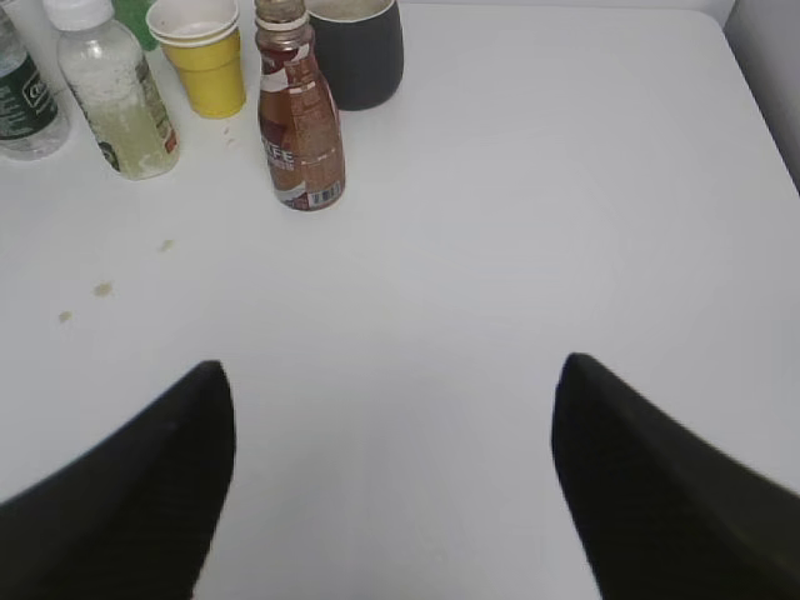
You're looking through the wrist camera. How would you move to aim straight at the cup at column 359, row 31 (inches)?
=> 0.8 inches to the left, 1.9 inches up.
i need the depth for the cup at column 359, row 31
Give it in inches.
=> ~19.0 inches.
